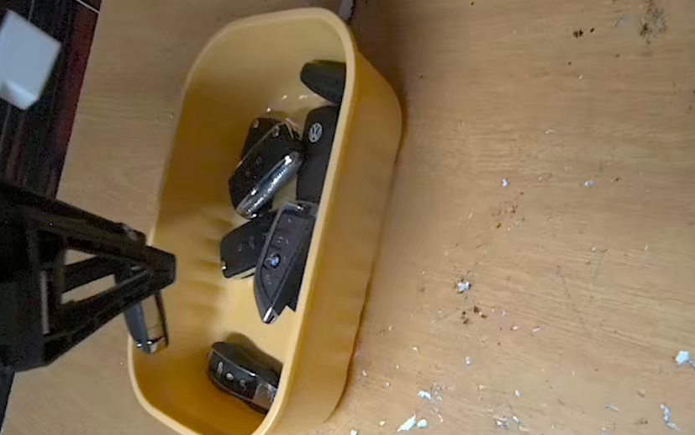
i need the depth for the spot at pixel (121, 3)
0.688 m
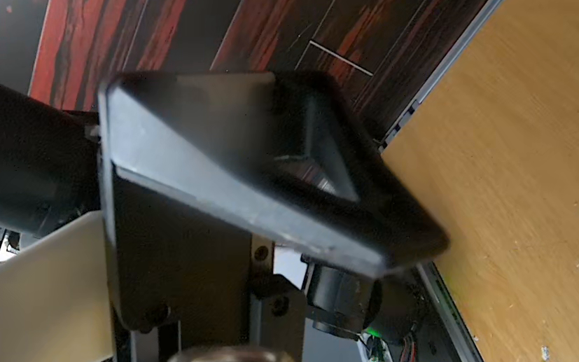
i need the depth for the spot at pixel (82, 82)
0.648 m
